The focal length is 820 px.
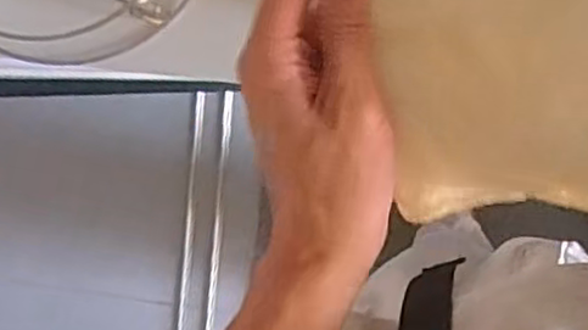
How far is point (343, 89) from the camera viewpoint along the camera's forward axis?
1.080 ft

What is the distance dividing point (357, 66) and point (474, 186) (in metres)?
0.083

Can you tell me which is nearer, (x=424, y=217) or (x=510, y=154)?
(x=510, y=154)

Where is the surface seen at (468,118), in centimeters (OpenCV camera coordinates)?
(7.2, -1.9, 33.6)

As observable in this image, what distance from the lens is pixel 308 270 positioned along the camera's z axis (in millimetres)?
338

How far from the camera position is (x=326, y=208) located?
0.333 meters

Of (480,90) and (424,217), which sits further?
(424,217)

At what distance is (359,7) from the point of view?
1.107 feet

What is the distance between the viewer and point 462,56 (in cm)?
32.2

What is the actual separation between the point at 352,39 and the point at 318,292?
0.103m

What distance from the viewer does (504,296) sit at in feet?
1.465

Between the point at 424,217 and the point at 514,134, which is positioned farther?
the point at 424,217

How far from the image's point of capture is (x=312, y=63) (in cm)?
34.5

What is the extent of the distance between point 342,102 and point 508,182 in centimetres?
9.0

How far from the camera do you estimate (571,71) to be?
11.73 inches

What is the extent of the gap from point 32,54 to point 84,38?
46 millimetres

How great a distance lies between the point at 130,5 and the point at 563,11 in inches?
16.14

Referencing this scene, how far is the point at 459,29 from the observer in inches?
12.56

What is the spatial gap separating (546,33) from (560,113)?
0.036 metres

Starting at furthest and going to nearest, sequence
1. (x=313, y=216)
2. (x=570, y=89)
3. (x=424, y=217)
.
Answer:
(x=424, y=217), (x=313, y=216), (x=570, y=89)

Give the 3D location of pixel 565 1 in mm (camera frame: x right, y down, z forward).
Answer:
(97, -59, 283)

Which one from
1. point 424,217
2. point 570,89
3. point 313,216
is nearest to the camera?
point 570,89

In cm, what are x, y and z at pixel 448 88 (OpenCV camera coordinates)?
(6.3, -3.1, 33.1)
